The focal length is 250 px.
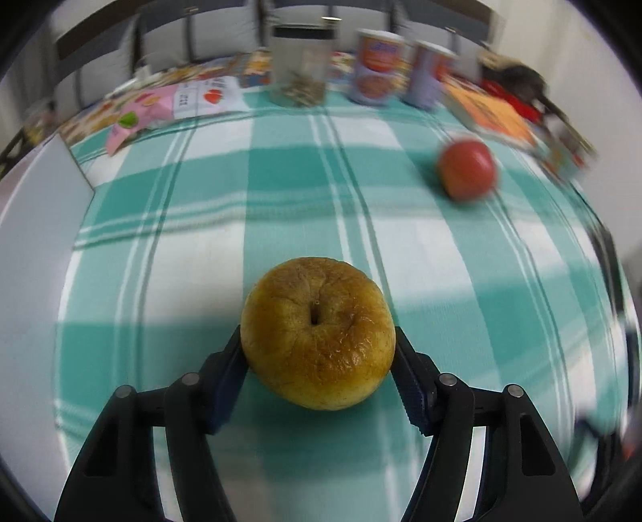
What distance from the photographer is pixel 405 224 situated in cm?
19.2

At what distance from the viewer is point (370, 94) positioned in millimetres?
291

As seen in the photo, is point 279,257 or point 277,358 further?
point 279,257

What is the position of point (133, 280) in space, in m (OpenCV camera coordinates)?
(-0.143, 0.011, 0.153)

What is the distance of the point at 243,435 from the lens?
11.2 cm

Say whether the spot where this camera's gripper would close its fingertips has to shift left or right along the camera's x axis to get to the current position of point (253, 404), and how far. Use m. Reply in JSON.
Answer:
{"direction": "left", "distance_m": 0.036}

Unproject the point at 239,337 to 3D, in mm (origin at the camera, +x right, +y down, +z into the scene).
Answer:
(-33, 30, 98)

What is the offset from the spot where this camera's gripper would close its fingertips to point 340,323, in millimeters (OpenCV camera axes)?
(8, -14, -43)

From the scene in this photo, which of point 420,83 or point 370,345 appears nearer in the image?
point 370,345

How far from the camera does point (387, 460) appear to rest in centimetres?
10.7

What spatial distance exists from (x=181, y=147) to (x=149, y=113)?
9.7 cm

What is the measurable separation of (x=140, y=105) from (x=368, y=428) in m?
0.434

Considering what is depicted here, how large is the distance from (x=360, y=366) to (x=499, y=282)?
0.168 metres

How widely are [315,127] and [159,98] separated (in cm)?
22.9

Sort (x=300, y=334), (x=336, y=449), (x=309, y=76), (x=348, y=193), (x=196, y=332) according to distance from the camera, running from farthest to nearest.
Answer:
(x=309, y=76) → (x=348, y=193) → (x=196, y=332) → (x=336, y=449) → (x=300, y=334)

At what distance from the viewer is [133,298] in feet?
0.478

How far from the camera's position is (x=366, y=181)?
21.4 cm

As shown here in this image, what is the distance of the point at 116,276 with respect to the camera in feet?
0.500

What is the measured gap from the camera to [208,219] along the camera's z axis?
183mm

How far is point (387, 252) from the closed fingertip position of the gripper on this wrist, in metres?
0.082

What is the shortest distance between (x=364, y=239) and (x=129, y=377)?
0.198 metres

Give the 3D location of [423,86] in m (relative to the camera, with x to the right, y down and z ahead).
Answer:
(0.167, -0.283, 0.288)

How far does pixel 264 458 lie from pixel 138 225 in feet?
0.680

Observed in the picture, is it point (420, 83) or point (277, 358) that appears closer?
point (277, 358)

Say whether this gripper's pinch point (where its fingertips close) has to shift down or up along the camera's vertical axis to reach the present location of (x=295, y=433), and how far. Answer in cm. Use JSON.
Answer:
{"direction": "down", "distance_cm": 5.8}

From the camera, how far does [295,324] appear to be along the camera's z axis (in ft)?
0.289

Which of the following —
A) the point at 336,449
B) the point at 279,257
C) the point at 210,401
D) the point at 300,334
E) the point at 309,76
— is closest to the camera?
the point at 210,401
